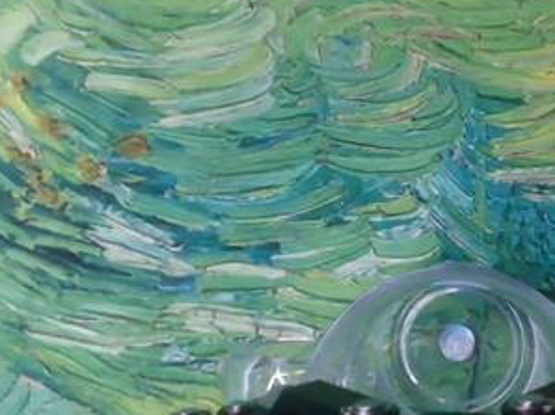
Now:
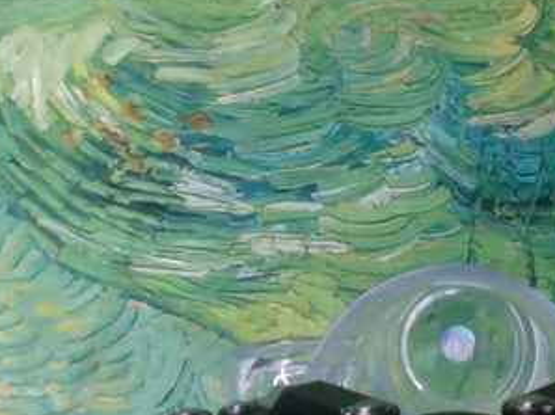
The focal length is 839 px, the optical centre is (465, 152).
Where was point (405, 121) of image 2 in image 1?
[405, 168]
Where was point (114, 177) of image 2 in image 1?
[19, 212]
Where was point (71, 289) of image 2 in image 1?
out of view
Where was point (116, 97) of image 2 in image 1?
[32, 108]
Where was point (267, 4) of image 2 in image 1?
[238, 1]
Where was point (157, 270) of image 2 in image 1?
[60, 340]
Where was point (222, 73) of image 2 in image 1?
[171, 86]
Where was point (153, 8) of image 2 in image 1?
out of view
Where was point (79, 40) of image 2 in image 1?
out of view
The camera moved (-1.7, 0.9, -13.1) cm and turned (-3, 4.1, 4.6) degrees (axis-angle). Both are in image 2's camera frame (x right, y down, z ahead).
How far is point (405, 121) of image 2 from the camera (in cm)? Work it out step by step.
Match in image 1: (405, 168)
Lens distortion: small
Corrected for the turn = (405, 168) rotated by (3, -4.1, -4.6) degrees = (344, 131)
Parallax in x = 344 - 405 = -61 px
Pixels from centre = 344 - 465 = -121 px
Depth = (focal length × move right - pixels from centre × move ahead) / parallax = (839 × (-1.7) - (-121) × (-13.1)) / (-61) = (-1426.3 - 1585.1) / (-61) = -3011.4 / (-61) = 49.4 cm
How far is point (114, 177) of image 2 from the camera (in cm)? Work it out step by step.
Match in image 1: (19, 212)
Lens distortion: small
Corrected for the turn = (19, 212) rotated by (3, -4.1, -4.6) degrees = (-55, 209)
Parallax in x = -55 - 114 = -169 px
Pixels from centre = -55 - 465 = -520 px
Depth = (focal length × move right - pixels from centre × move ahead) / parallax = (839 × (-1.7) - (-520) × (-13.1)) / (-169) = (-1426.3 - 6812) / (-169) = -8238.3 / (-169) = 48.7 cm
